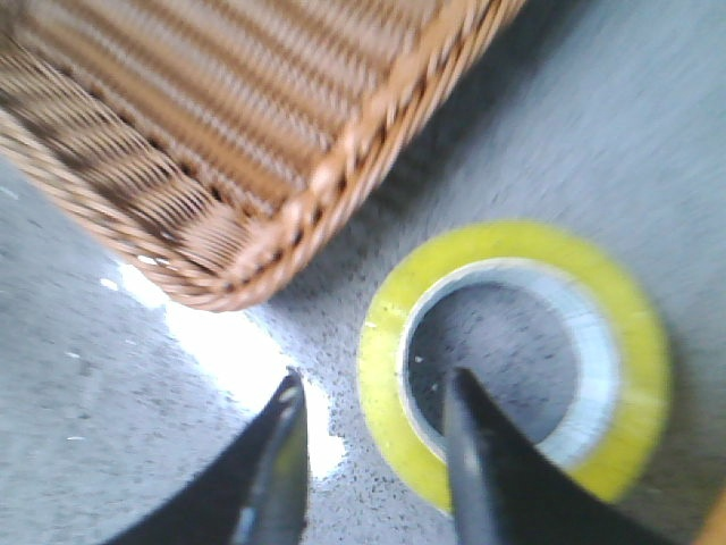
Say how far the spot at (524, 206) is from the spot at (708, 202). (in mm) Roughly is fine.
79 mm
the depth at the spot at (646, 134)? (in mm) Roughly is fine.
258 mm
The spot at (644, 313) from the spot at (646, 134), distance? (in mm) Roughly is fine.
95 mm
Checking: how far is the spot at (123, 61) from my camera right now? (in mm) Roughly is fine.
280 mm
